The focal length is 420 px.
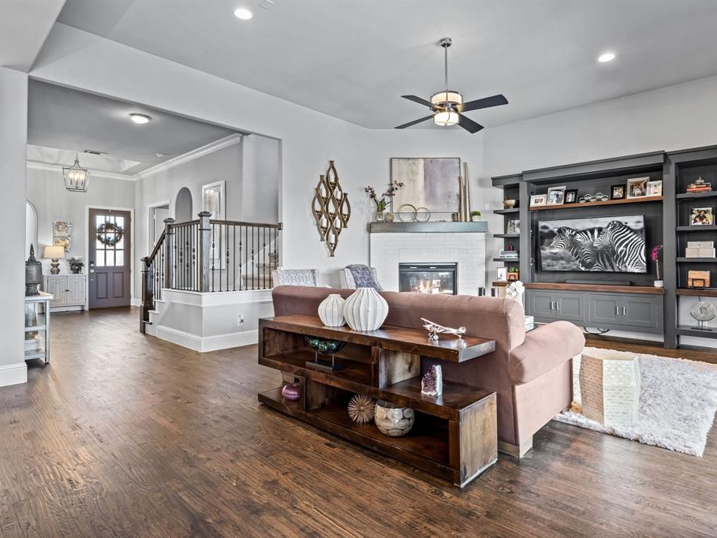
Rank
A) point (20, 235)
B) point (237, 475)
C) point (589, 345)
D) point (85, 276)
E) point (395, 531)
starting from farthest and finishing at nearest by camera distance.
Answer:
point (85, 276)
point (589, 345)
point (20, 235)
point (237, 475)
point (395, 531)

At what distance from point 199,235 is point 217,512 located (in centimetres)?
414

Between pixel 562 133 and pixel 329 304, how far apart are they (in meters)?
5.38

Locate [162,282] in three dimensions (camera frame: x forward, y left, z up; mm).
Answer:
(6536, 2947, -197)

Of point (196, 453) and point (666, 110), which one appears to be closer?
point (196, 453)

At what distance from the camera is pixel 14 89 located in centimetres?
389

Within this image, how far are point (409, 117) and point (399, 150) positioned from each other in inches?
26.6

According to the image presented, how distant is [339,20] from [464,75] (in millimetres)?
1887

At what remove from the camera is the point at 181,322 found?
18.5 ft

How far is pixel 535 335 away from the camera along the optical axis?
2.42m

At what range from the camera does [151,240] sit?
32.5 ft

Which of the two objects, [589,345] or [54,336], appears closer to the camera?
[589,345]

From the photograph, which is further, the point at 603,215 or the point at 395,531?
the point at 603,215

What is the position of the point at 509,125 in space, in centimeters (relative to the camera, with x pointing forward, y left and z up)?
(685, -249, 235)

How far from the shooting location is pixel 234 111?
17.9 ft

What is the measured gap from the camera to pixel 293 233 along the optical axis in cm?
619

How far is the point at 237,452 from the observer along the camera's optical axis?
2.35 meters

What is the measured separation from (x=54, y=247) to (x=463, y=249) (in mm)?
8110

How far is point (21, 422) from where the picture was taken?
289 cm

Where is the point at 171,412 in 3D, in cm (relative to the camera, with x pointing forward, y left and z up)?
(300, 129, -100)

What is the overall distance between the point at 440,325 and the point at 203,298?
3.65 metres

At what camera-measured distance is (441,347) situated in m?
1.98

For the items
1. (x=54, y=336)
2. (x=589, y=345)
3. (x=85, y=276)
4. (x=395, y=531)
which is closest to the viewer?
(x=395, y=531)
